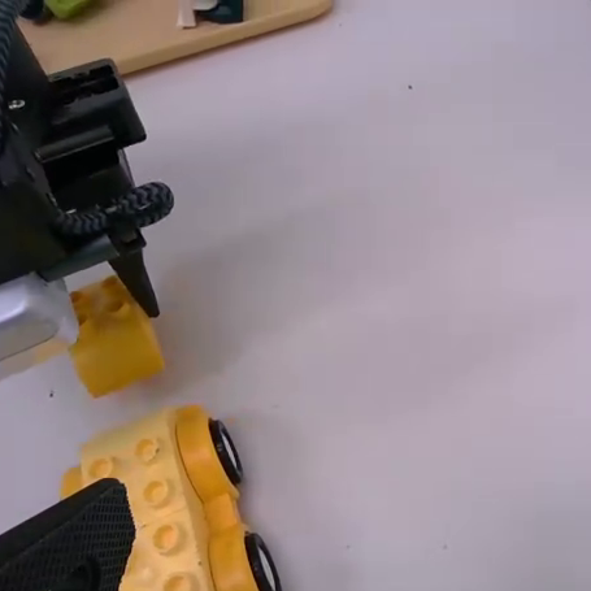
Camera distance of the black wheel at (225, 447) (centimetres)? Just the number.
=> 19.1
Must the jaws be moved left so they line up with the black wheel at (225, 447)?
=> Yes.
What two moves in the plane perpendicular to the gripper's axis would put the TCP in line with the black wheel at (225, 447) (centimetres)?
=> left by 5.5; down by 5.5
